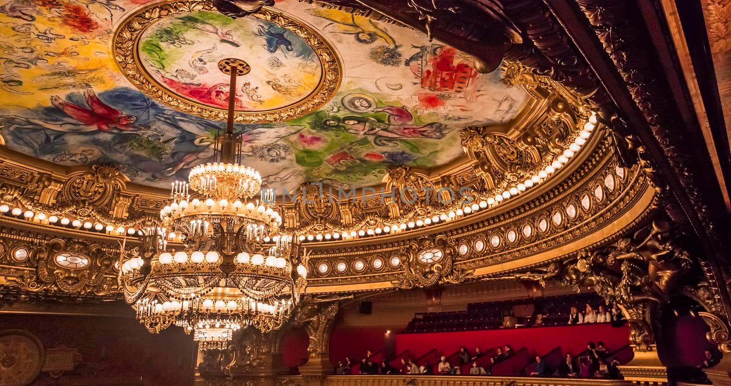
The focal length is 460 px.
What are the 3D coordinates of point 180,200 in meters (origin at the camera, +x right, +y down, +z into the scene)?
(-3.34, 0.14, 8.25)

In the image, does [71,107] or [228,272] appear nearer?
[228,272]

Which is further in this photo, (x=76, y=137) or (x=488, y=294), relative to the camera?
(x=488, y=294)

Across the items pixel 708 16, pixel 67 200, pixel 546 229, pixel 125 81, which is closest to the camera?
pixel 708 16

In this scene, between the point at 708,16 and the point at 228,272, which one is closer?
the point at 708,16

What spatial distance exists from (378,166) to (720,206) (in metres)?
9.50

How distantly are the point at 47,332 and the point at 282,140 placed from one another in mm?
10337

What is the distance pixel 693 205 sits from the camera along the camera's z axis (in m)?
4.43

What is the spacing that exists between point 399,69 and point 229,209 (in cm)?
409

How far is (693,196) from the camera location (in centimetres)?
420

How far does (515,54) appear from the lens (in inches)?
101

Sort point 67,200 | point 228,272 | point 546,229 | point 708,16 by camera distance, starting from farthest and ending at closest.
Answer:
point 67,200 > point 546,229 > point 228,272 > point 708,16

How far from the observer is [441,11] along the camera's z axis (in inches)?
89.4

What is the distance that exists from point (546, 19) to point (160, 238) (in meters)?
8.09

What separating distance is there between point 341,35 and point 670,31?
241 inches

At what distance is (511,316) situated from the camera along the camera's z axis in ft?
44.2

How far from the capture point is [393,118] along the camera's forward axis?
10.7 m

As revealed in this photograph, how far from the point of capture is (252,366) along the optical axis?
17.1 metres

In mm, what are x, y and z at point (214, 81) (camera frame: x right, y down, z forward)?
(-3089, -2285, 9375)

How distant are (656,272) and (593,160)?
229 cm

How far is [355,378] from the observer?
15.1 meters

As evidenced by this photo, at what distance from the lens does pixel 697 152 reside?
351cm

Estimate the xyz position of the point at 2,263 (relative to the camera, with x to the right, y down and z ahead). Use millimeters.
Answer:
(-9890, 1923, 12484)
